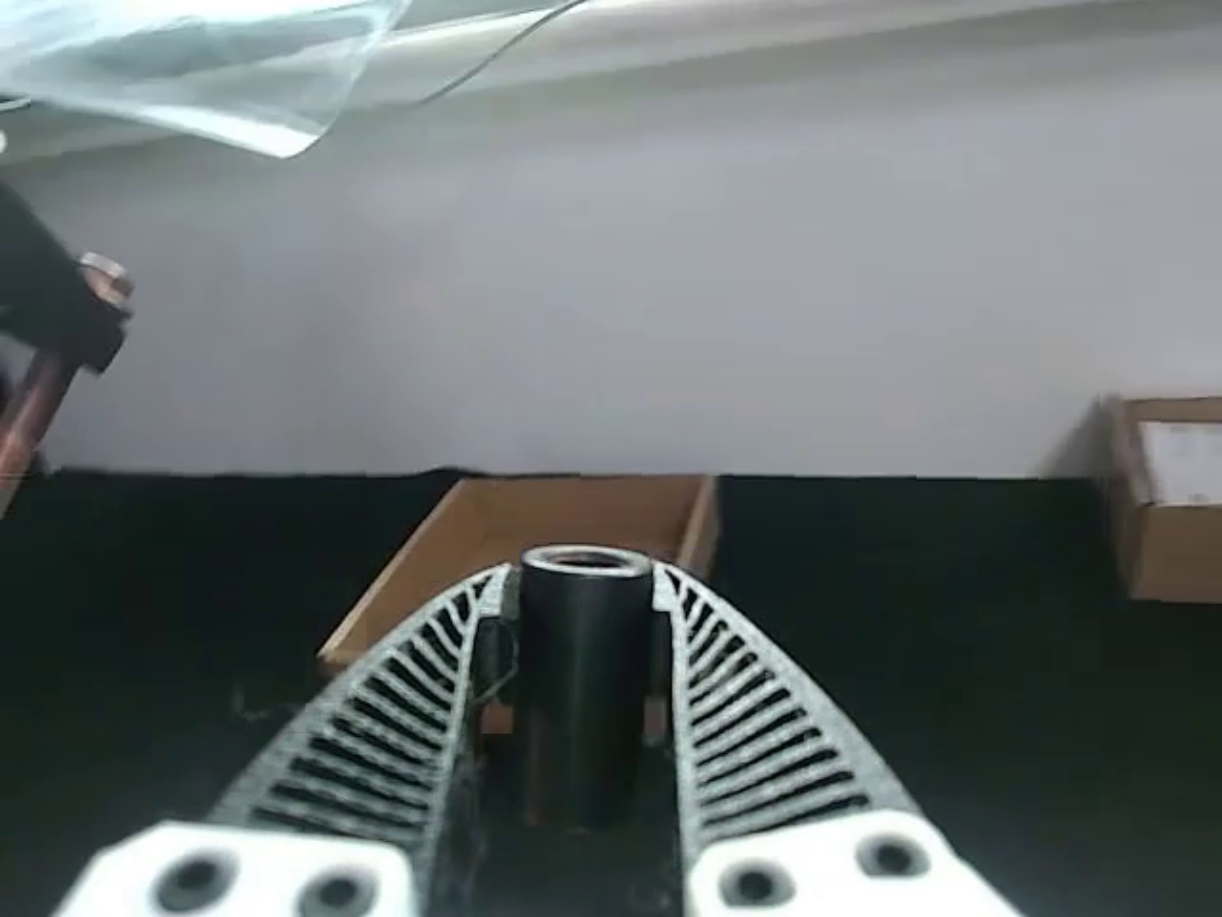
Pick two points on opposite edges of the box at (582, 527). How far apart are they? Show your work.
Physical span ≈ 17.5 cm
Endpoints: (373, 581), (715, 494)
Span in the image = √((715 − 373)² + (581 − 494)²) = 353 px
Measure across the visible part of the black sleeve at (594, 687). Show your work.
Physical span ≈ 1.9 cm
Endpoints: (512, 681), (647, 692)
Span in the image = √((647 − 512)² + (692 − 681)²) = 135 px
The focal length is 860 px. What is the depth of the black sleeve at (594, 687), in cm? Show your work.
Distance = focal length × physical span / span in the image = 860 × 1.9 / 135 = 12.1 cm
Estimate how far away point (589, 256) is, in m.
0.491
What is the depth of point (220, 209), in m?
0.537
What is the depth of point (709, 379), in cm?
50.8
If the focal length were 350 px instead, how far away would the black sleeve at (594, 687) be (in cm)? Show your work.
Distance = focal length × physical span / span in the image = 350 × 1.9 / 135 = 4.9 cm
